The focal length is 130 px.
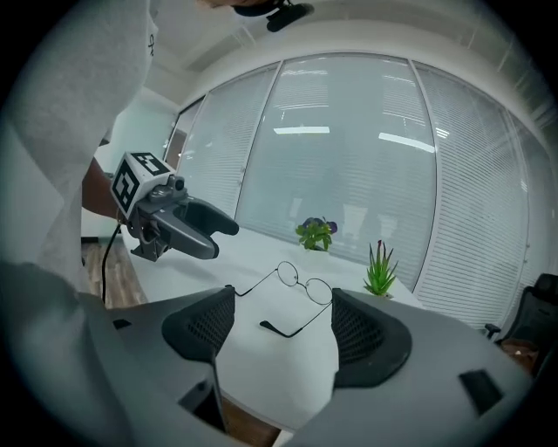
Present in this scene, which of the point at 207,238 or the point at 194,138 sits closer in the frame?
the point at 207,238

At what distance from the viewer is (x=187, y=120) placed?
1447 millimetres

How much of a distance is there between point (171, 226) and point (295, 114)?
90.5 centimetres

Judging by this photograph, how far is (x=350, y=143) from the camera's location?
0.557 meters

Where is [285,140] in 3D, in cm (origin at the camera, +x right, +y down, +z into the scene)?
(3.8, -49.7, 70.5)

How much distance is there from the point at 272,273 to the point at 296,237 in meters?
0.393

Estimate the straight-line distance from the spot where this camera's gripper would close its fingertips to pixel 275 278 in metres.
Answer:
0.186

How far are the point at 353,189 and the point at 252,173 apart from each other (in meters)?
0.588

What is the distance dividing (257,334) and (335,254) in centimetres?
55.5

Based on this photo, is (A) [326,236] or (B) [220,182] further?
(B) [220,182]

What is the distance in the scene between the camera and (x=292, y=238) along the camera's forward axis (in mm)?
687

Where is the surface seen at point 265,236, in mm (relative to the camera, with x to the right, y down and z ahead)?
(-76, 67, 724)

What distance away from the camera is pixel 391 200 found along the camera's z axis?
489 mm

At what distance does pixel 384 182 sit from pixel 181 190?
0.728 meters

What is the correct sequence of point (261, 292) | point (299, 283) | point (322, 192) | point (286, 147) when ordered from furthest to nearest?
point (286, 147) > point (322, 192) > point (299, 283) > point (261, 292)

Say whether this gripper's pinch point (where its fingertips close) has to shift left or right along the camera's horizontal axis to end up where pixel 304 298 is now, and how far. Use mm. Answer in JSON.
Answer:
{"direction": "right", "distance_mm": 55}

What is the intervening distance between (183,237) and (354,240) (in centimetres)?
63.1

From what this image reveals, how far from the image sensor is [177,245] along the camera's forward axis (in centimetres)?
13.5

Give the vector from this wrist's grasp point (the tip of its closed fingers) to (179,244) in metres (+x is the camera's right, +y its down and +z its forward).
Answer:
(-0.111, -0.029, 0.027)

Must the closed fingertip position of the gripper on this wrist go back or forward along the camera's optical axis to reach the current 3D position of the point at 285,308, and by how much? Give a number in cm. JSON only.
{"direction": "forward", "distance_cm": 8.3}

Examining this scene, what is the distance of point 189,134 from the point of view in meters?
1.205

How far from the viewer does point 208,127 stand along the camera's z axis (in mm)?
1052

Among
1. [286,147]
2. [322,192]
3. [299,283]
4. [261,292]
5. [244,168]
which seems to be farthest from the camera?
[244,168]

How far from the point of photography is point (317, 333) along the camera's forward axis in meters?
0.147

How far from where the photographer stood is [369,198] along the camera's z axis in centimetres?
53.2

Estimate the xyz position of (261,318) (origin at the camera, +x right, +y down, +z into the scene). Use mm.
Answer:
(-25, 130, 159)

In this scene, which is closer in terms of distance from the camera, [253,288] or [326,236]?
[253,288]
